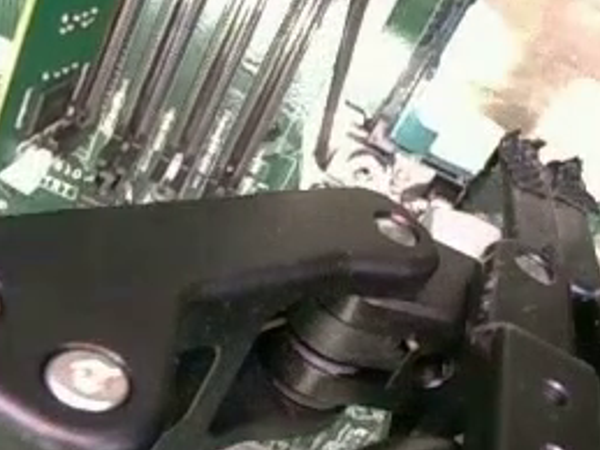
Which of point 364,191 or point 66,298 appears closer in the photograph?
point 66,298

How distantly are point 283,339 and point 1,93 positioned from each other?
2.87 inches

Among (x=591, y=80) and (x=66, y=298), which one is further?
(x=591, y=80)

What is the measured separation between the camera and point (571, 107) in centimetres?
16.8

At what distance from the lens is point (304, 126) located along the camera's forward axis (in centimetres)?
18.8

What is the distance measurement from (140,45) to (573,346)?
108 mm

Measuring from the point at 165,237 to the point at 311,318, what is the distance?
2.2cm

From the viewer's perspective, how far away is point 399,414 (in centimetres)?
11.1

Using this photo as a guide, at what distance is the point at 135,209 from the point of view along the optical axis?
9.5 centimetres

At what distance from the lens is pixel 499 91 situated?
0.556 feet

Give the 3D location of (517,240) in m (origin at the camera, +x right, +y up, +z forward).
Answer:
(0.031, -0.002, 0.129)

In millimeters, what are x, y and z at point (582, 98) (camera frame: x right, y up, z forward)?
(53, 24, 167)

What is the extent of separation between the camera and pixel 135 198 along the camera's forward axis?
0.19m

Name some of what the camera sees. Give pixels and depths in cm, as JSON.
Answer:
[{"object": "cpu", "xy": [568, 54], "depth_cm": 16.3}]

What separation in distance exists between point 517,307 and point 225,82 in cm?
9.3

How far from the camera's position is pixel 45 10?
0.497 ft

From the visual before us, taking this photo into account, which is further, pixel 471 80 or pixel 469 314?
pixel 471 80

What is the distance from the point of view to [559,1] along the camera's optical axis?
158 mm
